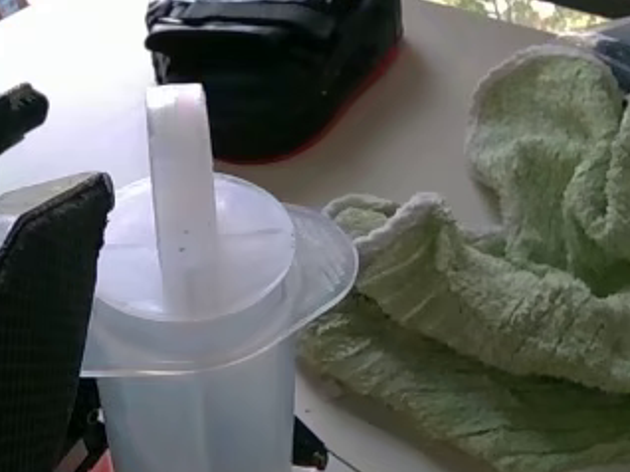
Report the depth value at the white plunger located at <179, 173>. [metres] No need to be exact. Use a full sentence. -> The distance from the camera to the white plunger located at <179, 173> is 0.11 m.
Report the depth value at point <268, 324>. [metres] No need to be exact. Use a full sentence. -> The distance from the camera to point <268, 324> is 0.13 m.
Report the depth value at point <2, 312>. [metres] No need to be exact. Use a full sentence. -> The distance from the camera to point <2, 312> is 0.07 m.
